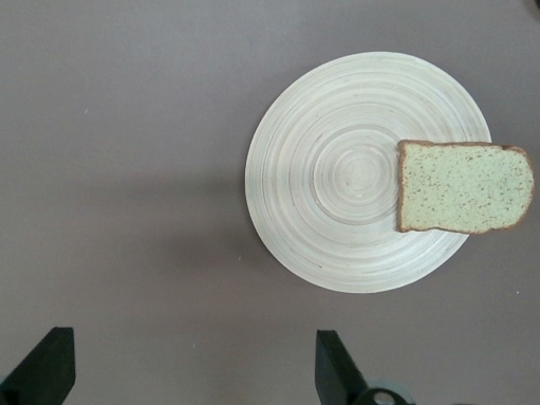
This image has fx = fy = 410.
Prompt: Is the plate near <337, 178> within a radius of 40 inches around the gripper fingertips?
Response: Yes

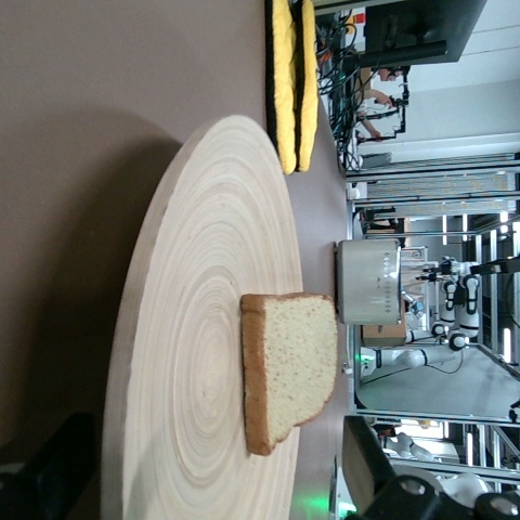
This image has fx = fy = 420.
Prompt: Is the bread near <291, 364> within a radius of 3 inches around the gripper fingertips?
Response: No

